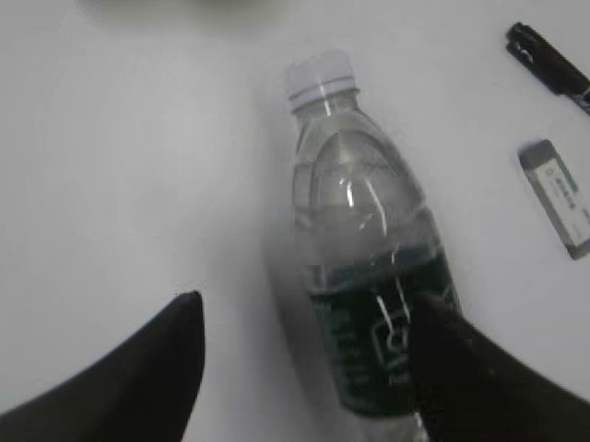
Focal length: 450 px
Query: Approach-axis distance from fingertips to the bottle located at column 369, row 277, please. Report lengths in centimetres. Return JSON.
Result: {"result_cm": 5.6}
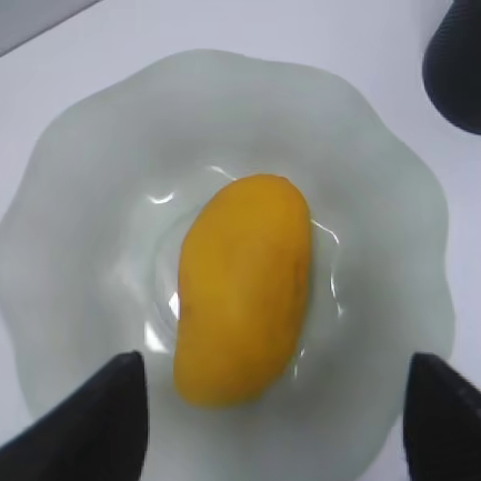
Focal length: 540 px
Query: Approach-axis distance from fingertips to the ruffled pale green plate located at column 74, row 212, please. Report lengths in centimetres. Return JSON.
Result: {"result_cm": 15.8}
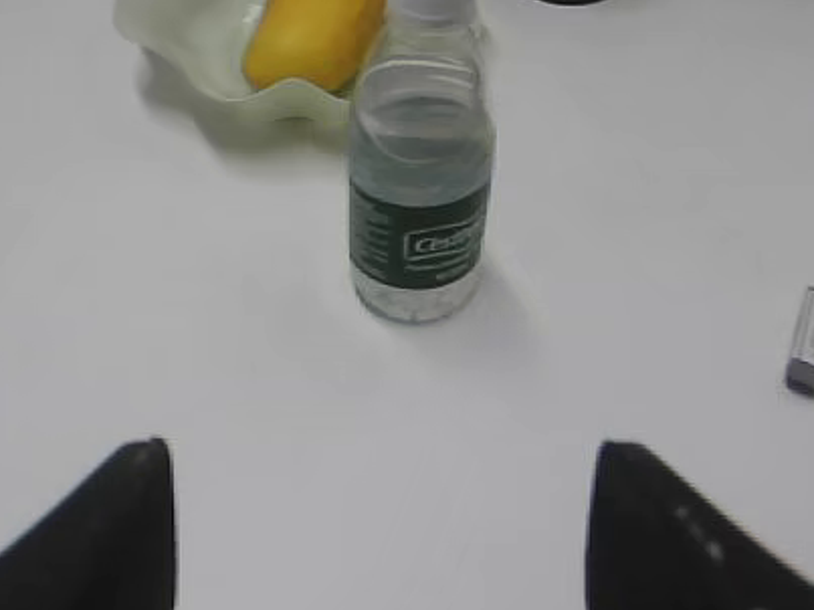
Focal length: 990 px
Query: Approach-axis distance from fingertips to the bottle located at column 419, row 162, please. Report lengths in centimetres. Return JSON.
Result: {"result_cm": 26.2}
